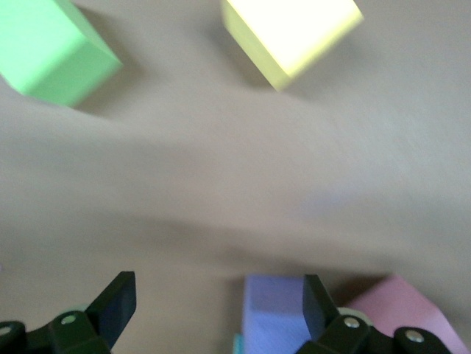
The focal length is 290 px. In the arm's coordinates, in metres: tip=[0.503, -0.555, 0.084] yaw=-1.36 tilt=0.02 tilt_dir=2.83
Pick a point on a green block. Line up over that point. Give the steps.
Green block: pixel (56, 59)
Going straight down, the gripper lands at: (227, 239)
Offset right in the picture ≈ -0.107 m
Offset up in the picture ≈ 0.140 m
Picture right, in the arm's axes = (cos(yaw), sin(yaw)) = (cos(-1.36), sin(-1.36)) = (0.209, -0.978)
Picture up, in the arm's axes = (-sin(yaw), cos(yaw)) = (0.978, 0.209)
Move = offset right × picture right + offset up × picture up = -0.107 × (0.209, -0.978) + 0.140 × (0.978, 0.209) = (0.115, 0.134) m
New position = tip + move = (0.503, -0.555) + (0.115, 0.134) = (0.618, -0.421) m
Distance to move = √(0.115² + 0.134²) = 0.177 m
Lined up before the move (within 0.02 m)? 0.177 ≥ 0.02, so no
